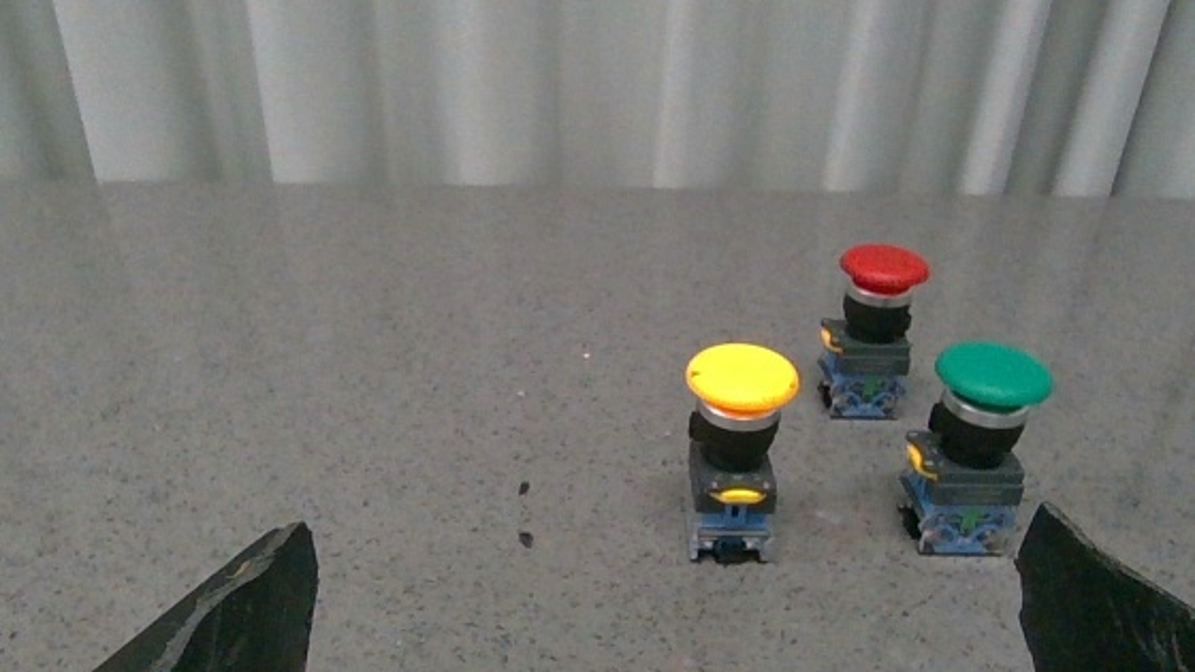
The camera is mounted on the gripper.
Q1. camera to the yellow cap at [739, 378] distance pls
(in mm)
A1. I'd estimate 294 mm.

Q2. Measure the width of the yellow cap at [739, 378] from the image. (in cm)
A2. Around 3.9 cm across.

